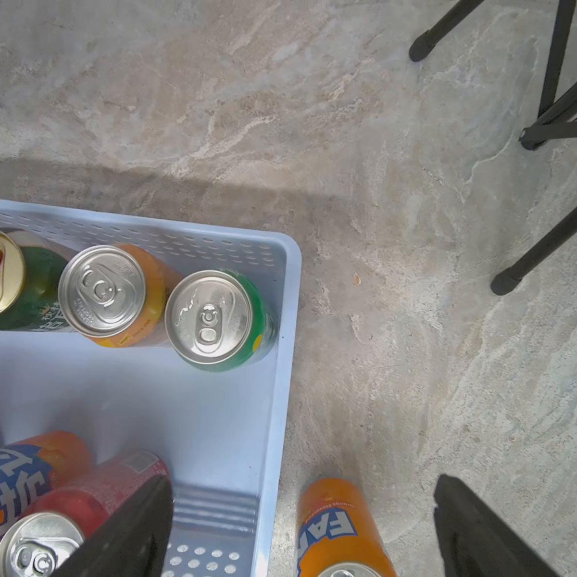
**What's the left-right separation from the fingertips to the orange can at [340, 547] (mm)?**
Right: 23 millimeters

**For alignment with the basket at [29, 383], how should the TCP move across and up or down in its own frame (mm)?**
Left: 263 millimeters, then down: 112 millimeters

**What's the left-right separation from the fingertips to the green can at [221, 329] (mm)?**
Left: 51 millimeters

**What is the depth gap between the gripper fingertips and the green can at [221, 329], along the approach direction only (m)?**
0.111 meters

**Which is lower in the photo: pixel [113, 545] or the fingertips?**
Pixel [113, 545]

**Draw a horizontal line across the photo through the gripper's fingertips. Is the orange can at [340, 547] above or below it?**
Below

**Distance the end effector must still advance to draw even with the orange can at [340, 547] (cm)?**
5.7 centimeters

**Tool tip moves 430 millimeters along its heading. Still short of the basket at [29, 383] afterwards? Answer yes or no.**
No

